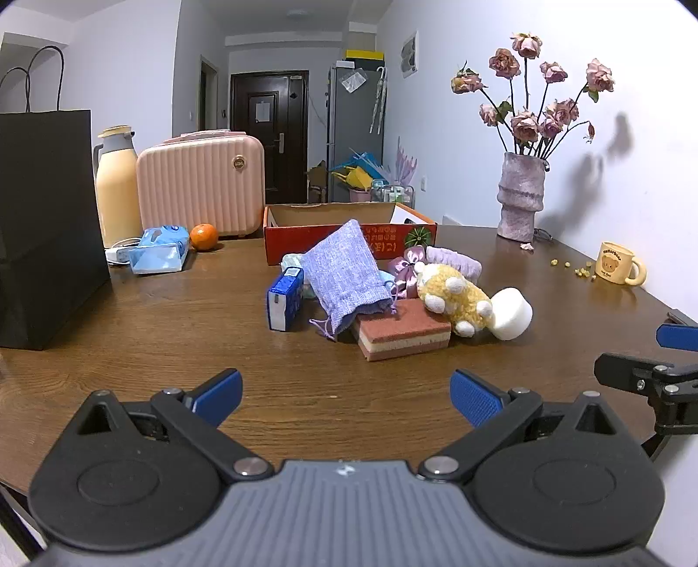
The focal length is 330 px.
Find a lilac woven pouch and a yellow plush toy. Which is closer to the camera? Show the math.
Lilac woven pouch: at (340, 268), depth ≈ 37.1 cm
Yellow plush toy: at (444, 292), depth ≈ 33.2 cm
Depths: 33.2 < 37.1
Closer: yellow plush toy
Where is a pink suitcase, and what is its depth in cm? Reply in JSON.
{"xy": [197, 178], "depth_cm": 62.7}
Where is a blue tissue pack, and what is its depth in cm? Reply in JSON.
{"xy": [284, 296], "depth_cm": 35.3}
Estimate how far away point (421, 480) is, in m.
0.055
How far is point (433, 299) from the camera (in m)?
0.335
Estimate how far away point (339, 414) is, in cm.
26.4
